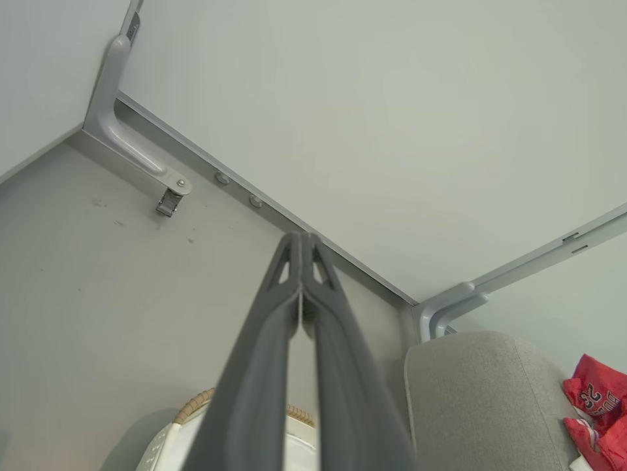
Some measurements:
(1) Would you say pixel 626,231 sits under 40 cm away from the camera? Write 1 for yes and 0 for no.
Solution: 0
(2) please estimate depth for pixel 195,93
Tell me briefly.
Solution: 58.9 cm, roughly.
(3) Report the depth value at pixel 213,103. Tell me briefly.
Solution: 59.9 cm from the camera.
(4) What's the camera depth reading for pixel 296,127? Tell me briefly.
Solution: The depth is 62.3 cm.
(5) the camera and pixel 100,31 less than 20 cm apart? Write 1 for yes and 0 for no.
Solution: 0
(6) Does pixel 164,176 appear deeper in the image than pixel 29,260? Write 1 for yes and 0 for no.
Solution: 1
